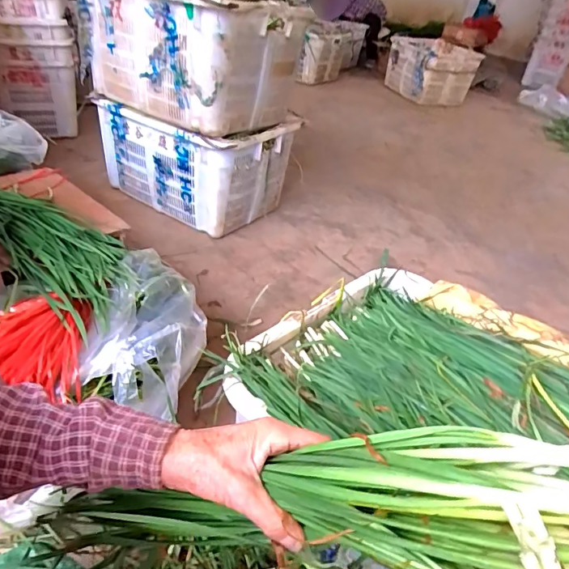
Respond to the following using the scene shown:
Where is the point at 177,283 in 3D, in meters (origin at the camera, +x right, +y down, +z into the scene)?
(-0.232, -0.001, 0.953)

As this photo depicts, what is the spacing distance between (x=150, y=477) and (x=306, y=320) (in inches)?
17.73

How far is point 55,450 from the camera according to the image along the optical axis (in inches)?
12.69

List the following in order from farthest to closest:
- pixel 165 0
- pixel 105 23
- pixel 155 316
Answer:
pixel 105 23, pixel 165 0, pixel 155 316

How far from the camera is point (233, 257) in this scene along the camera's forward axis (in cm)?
151.9

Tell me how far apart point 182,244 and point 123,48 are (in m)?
0.628

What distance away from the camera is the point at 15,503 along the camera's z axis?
673mm

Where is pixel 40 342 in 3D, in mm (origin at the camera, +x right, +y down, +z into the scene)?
(-429, 103, 750)

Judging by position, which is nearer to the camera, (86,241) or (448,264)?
(86,241)

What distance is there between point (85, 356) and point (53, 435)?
0.470 metres

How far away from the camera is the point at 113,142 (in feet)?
5.138

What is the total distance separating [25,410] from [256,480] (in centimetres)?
19.5

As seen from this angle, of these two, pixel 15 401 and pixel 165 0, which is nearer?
pixel 15 401

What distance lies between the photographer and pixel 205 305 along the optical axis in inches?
50.72

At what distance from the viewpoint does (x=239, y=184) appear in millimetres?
1494

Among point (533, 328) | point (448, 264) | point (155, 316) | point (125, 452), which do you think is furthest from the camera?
point (448, 264)

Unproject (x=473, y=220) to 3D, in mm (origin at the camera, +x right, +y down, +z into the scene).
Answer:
(816, -277, 2076)

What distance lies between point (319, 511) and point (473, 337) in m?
0.581

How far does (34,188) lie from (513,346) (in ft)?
3.734

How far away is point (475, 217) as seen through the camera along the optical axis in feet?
6.878

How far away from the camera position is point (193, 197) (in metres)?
1.525

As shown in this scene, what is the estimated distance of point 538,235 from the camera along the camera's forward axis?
6.644ft

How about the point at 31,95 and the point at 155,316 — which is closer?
the point at 155,316
